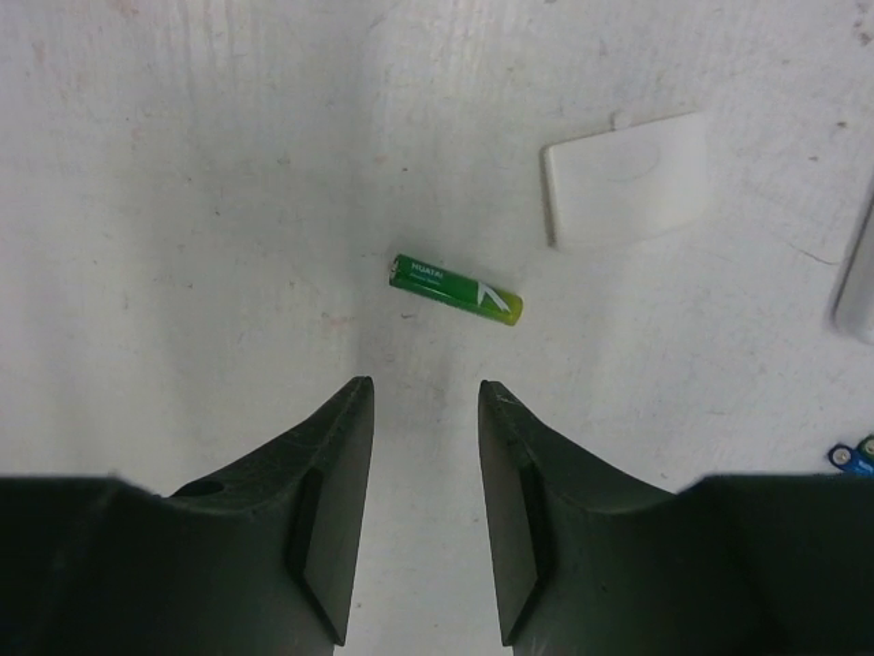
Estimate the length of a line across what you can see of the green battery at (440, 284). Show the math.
Actual span ≈ 4.4 cm
Opposite edges: (392, 269), (521, 311)
Span in pixels = √((521 - 392)² + (311 - 269)²) = 136 px
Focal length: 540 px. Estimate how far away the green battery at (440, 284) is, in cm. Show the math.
Depth = focal length × actual span / span in pixels = 540 × 4.4 / 136 = 17.5 cm
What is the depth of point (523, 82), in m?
0.148
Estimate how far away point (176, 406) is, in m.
0.185
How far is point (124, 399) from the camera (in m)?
0.182
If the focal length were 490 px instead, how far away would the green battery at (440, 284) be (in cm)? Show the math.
Depth = focal length × actual span / span in pixels = 490 × 4.4 / 136 = 15.9 cm
